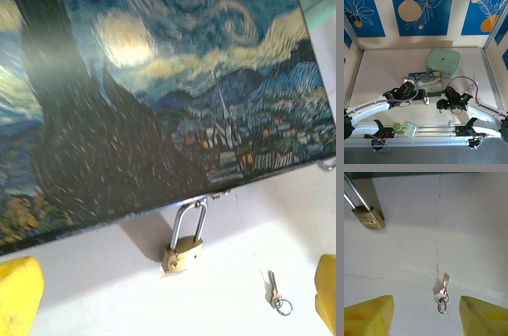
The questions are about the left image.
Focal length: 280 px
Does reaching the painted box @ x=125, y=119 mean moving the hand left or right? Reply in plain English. Left for the painted box @ x=125, y=119.
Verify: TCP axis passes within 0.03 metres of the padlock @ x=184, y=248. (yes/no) No.
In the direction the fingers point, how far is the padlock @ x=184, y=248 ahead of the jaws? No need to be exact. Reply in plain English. The padlock @ x=184, y=248 is 0.09 metres ahead.
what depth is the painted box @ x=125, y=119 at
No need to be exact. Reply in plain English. 0.13 metres from the camera.
